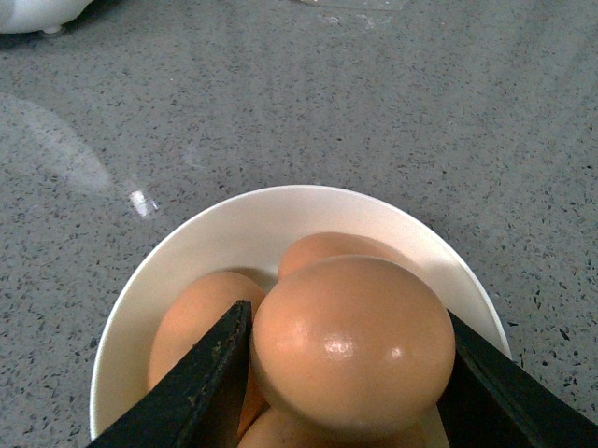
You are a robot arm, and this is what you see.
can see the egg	1
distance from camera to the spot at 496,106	22.8 cm
